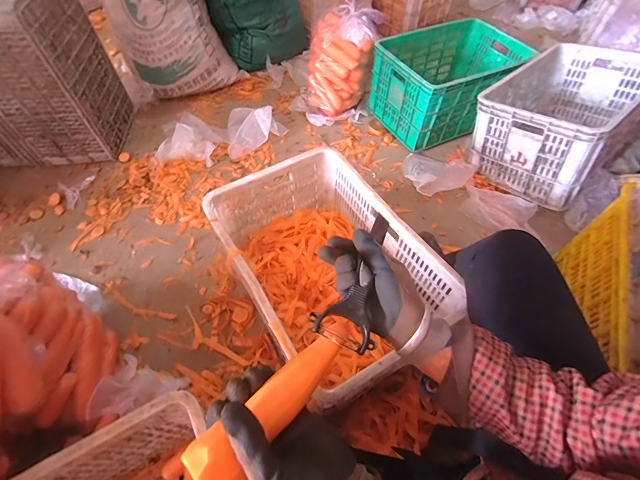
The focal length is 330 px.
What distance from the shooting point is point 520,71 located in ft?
3.399

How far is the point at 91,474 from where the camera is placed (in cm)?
54.6

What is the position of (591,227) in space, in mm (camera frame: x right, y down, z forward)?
(701, -33, 854)

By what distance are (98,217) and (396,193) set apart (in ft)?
3.181

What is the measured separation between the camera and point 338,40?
114.0 centimetres

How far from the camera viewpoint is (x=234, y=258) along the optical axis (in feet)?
2.189

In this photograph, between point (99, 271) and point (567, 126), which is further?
point (99, 271)

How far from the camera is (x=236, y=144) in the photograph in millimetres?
1199

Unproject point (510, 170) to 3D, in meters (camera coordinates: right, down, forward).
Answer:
(0.604, -0.221, 1.047)

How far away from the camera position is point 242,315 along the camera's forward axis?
878mm

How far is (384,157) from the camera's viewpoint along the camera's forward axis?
121.6cm

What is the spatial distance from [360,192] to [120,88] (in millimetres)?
1048

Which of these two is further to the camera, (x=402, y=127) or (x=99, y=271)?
(x=402, y=127)

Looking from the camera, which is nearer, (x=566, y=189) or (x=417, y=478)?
(x=417, y=478)

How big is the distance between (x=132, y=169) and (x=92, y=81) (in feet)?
0.978

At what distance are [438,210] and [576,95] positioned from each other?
0.713 metres

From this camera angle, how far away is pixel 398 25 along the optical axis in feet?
5.227

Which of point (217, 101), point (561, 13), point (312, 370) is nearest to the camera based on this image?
point (312, 370)

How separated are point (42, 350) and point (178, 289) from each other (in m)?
0.365

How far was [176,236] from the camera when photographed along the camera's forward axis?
1.017 m

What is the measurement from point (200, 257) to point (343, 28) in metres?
0.946

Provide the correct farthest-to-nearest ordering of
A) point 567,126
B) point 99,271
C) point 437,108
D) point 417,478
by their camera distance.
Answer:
point 437,108 → point 99,271 → point 567,126 → point 417,478

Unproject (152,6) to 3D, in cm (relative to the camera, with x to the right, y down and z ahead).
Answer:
(-56.8, -79.3, 112.2)
